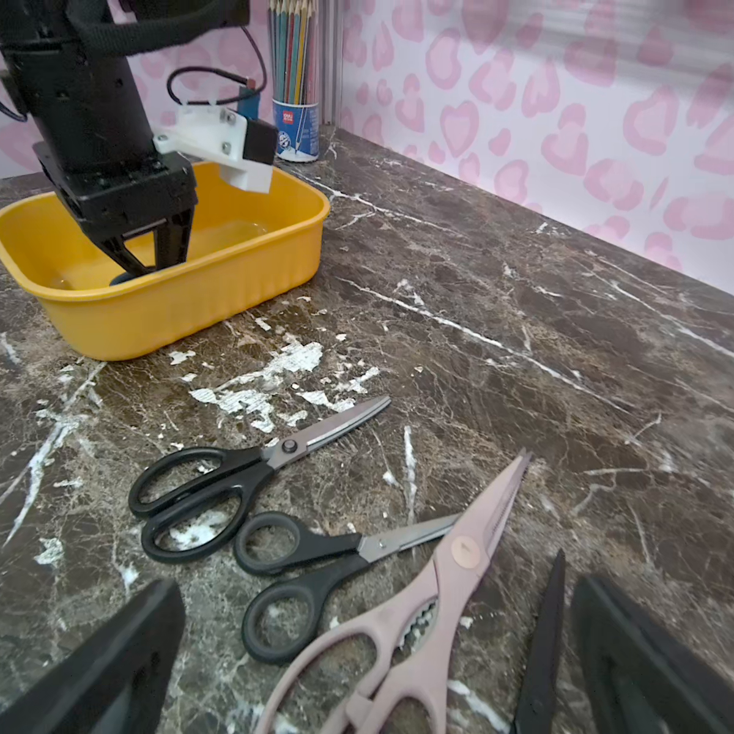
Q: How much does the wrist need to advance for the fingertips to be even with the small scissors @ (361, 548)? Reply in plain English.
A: Along the tool axis, the small scissors @ (361, 548) sit beyond the tool tip by 9.4 cm.
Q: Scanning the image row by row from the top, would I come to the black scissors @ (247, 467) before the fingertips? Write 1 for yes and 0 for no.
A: 1.
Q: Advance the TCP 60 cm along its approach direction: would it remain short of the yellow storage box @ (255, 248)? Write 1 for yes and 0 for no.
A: 0
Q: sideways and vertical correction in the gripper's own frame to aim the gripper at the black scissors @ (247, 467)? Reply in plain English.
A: The sideways and vertical offset from the gripper's axis to the black scissors @ (247, 467) is 7.5 cm left and 7.0 cm down.
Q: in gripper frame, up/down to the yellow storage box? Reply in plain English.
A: According to the wrist camera, the yellow storage box sits relative to the claw's center line at 2.2 cm up.
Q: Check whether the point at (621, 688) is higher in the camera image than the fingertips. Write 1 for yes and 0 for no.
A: 0.
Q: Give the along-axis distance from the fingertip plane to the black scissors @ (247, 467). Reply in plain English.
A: Measured along the approach axis, the fingertips are short of the black scissors @ (247, 467) by 13.0 cm.
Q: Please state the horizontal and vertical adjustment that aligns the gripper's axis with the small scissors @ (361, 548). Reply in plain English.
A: In gripper coordinates, pointing the fingers straight at the small scissors @ (361, 548) calls for a shift of 0.7 cm left and 9.1 cm down.
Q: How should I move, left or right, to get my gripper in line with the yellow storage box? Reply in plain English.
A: Horizontally, the yellow storage box is offset from the gripper to the left.
